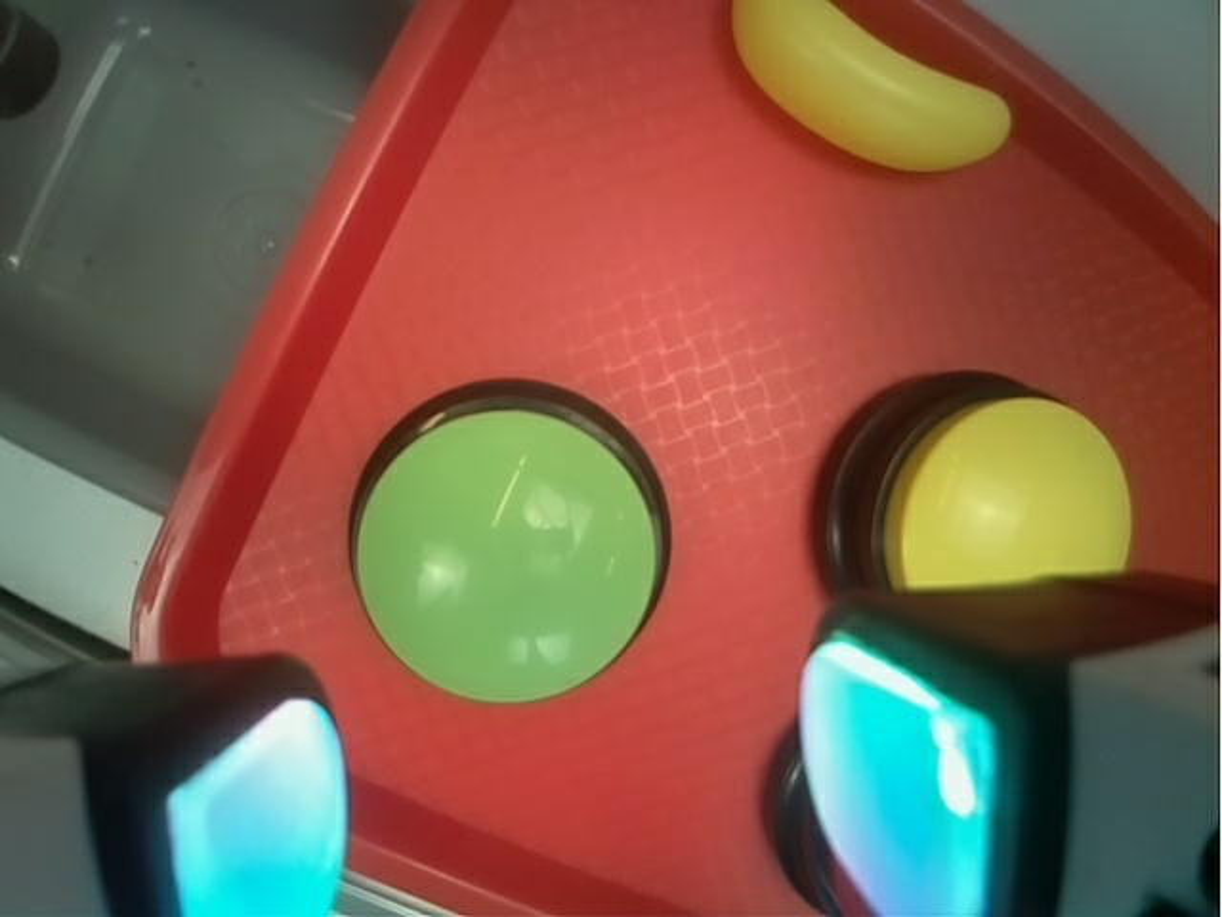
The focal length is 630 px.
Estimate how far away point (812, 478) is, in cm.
18.1
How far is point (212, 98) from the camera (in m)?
0.20
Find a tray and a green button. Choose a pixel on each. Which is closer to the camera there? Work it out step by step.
Tray: pixel (566, 199), depth ~ 17.2 cm
Green button: pixel (510, 549), depth ~ 14.2 cm
Compare the depths: 14.2 < 17.2
Closer: green button
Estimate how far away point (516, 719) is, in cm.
18.0
